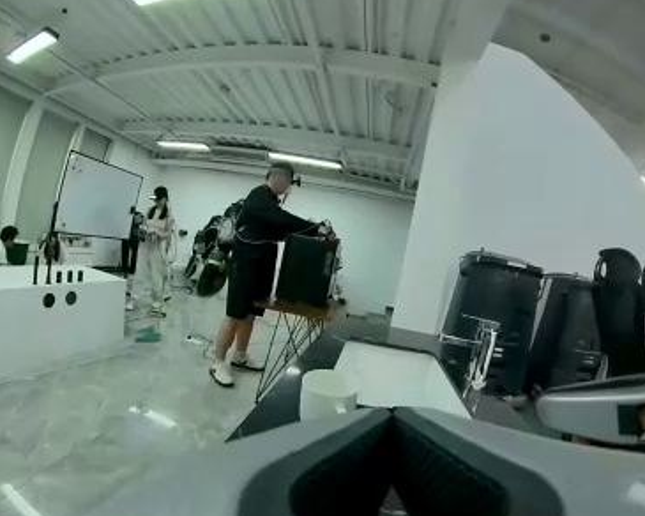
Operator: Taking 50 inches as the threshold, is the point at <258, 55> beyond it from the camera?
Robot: Yes
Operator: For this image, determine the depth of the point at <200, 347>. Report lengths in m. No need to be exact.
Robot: The camera is 2.73 metres from the point at <200, 347>.
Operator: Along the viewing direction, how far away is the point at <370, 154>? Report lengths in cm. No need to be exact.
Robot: That's 399 centimetres.
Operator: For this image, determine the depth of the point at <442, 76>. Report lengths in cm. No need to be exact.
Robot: Maybe 159 centimetres.
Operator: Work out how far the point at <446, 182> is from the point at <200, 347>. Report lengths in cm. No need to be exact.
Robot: I get 277 centimetres.
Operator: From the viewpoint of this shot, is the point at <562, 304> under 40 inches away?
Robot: No
